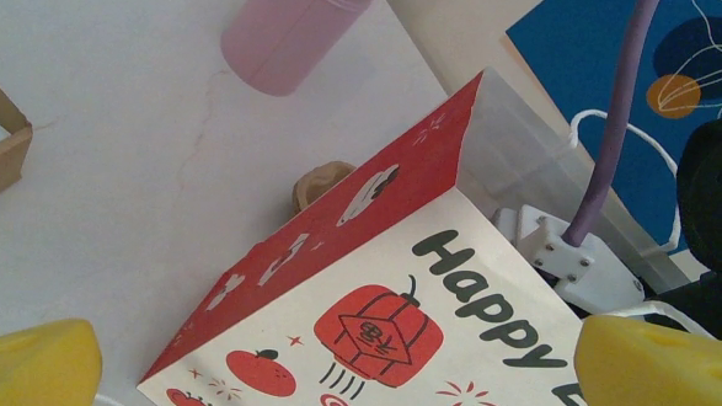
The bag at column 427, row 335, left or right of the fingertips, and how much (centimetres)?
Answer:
3.6 centimetres right, roughly.
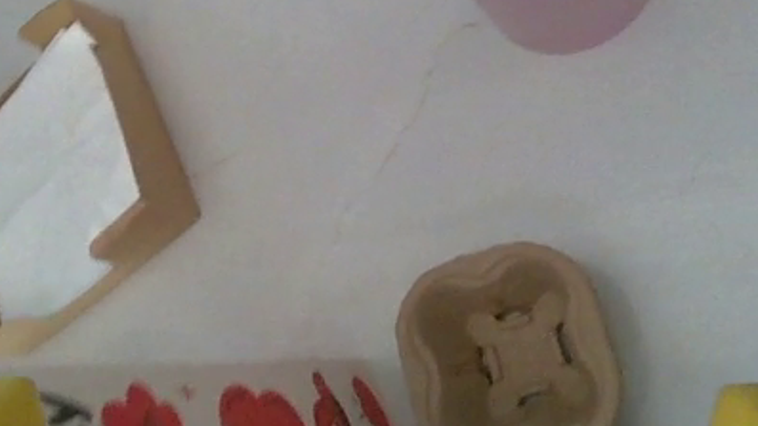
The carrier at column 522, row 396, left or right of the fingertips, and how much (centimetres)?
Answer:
8.0 centimetres right, roughly.
